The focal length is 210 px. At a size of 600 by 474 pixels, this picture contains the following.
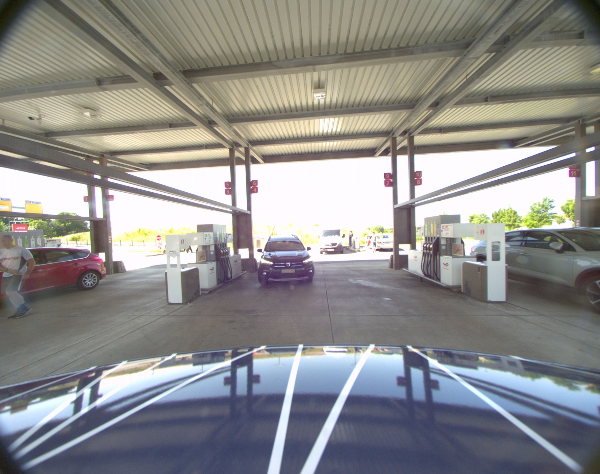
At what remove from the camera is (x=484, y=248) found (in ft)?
14.2

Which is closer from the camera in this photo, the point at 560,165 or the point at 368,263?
the point at 560,165

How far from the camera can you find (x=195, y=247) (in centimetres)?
573

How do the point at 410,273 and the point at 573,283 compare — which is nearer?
the point at 573,283

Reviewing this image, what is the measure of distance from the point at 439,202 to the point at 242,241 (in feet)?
25.3

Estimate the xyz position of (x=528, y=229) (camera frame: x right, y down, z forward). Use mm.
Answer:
(35648, -1585, 33039)

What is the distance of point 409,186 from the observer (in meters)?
8.71

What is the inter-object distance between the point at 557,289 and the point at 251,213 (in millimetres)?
9331

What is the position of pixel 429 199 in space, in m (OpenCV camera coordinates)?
(3.58, -1.12, 5.89)

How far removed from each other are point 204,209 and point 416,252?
8.10 metres

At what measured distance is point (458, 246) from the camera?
565 centimetres

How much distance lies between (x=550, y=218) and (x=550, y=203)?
6.97 feet

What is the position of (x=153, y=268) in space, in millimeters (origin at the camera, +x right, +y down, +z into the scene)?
(-9010, 1775, 12886)

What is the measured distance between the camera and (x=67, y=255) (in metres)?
6.63

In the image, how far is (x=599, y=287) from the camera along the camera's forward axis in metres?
3.59

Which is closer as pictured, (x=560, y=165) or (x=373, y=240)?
(x=560, y=165)

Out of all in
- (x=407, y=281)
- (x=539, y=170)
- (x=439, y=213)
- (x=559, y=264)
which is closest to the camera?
(x=539, y=170)

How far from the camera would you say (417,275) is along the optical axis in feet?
23.3

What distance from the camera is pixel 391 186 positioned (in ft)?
28.7

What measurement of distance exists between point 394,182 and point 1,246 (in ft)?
46.1

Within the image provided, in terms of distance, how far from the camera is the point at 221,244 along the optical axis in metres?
6.85

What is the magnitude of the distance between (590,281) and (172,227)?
207 ft

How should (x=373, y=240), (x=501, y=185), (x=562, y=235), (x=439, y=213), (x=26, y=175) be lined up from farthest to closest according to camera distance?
(x=439, y=213) > (x=373, y=240) > (x=562, y=235) > (x=501, y=185) > (x=26, y=175)
